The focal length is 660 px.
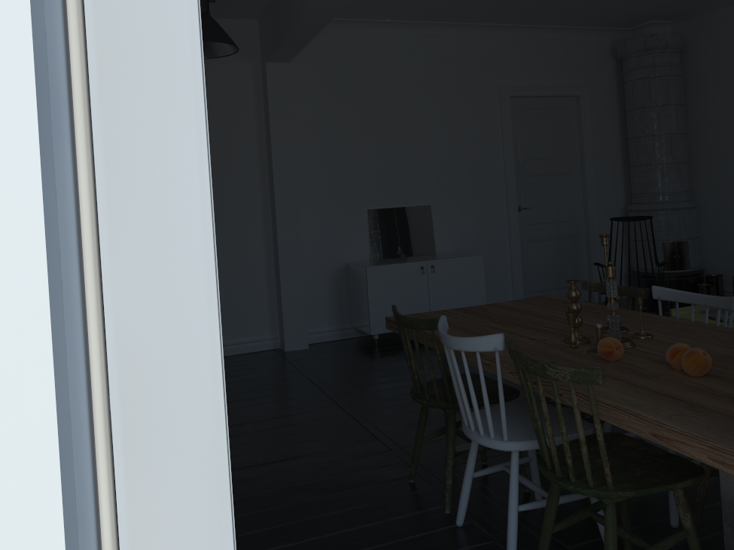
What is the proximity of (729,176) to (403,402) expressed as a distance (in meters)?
4.71

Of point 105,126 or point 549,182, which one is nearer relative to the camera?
point 105,126

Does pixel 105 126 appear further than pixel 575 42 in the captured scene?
No

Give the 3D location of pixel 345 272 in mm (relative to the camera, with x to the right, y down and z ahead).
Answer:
(-206, -26, 6524)

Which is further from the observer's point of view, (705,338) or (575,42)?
(575,42)

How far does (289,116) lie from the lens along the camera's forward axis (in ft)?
19.7

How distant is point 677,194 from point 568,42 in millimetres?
2053

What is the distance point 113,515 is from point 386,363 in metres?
5.23

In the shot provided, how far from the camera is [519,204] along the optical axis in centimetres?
721

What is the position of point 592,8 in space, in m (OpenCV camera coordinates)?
(2.26, -2.66, 6.38)

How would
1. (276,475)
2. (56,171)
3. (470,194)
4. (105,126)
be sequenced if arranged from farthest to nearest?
(470,194), (276,475), (105,126), (56,171)

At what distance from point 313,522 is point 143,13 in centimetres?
289

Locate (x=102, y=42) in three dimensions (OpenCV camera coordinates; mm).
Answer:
(-112, -98, 271)

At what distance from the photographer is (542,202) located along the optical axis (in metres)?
7.31

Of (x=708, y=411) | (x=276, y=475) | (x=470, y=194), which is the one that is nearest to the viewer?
(x=708, y=411)

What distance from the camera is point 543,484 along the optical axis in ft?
10.2

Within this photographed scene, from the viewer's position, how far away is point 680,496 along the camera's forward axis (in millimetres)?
2137

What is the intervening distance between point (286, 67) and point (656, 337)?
4355 millimetres

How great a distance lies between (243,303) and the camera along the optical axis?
20.4 ft

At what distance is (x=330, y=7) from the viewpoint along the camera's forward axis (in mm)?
4399

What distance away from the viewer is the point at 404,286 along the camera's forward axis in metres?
6.14

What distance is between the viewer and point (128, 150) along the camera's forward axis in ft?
0.92

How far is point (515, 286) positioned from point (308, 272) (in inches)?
90.3
